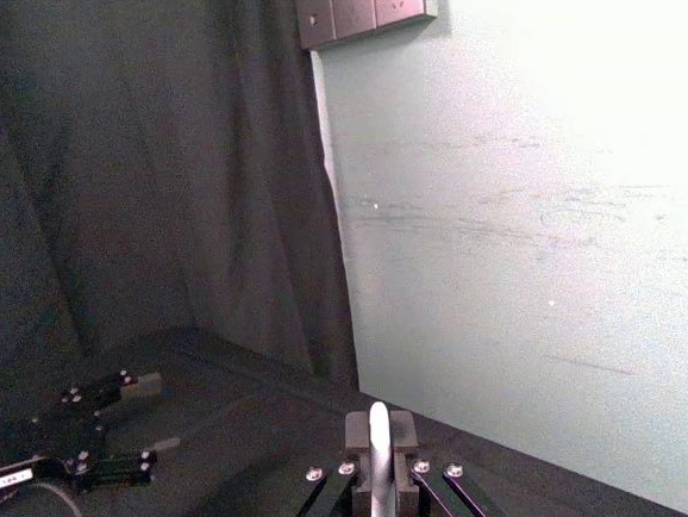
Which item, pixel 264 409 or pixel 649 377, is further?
pixel 649 377

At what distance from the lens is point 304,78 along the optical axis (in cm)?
86.5

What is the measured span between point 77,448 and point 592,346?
2.163 feet

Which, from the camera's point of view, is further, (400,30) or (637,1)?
(400,30)

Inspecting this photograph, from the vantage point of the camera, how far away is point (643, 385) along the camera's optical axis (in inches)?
25.89

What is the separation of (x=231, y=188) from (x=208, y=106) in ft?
0.491

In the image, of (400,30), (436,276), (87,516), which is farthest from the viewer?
(436,276)

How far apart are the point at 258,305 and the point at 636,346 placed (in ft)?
2.137

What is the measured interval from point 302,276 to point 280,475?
508mm

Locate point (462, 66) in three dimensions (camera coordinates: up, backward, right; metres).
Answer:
(0.291, -0.700, 0.179)

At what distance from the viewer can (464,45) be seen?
689 millimetres

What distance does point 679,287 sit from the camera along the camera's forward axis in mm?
596

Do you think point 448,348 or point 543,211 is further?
point 448,348

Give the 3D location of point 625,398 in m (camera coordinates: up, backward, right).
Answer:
(-0.204, -0.678, 0.410)

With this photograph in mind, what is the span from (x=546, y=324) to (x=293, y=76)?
61.4 centimetres

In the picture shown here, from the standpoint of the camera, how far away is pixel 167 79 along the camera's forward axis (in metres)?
0.774

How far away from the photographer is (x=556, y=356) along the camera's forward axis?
729mm

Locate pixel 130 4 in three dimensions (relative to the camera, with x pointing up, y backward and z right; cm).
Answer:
(39.9, -72.2, -33.5)

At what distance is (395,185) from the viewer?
0.842 meters

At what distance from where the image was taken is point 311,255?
93.4 centimetres

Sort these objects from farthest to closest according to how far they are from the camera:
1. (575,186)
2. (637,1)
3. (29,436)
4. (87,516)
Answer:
(575,186) > (637,1) > (87,516) > (29,436)

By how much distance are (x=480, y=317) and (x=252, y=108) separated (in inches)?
21.63

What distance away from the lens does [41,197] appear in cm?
70.7
